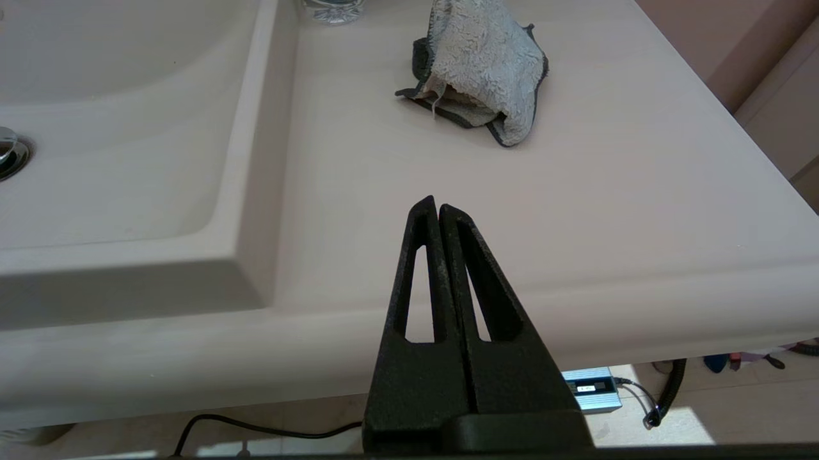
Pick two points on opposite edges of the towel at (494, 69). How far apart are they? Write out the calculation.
True span ≈ 9.5 cm
Opposite edges: (424, 37), (537, 89)
Span in pixels = sqrt((537 - 424)^2 + (89 - 37)^2) = 124 px
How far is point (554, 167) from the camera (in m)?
0.30
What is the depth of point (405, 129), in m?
0.32
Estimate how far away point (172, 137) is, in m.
0.36
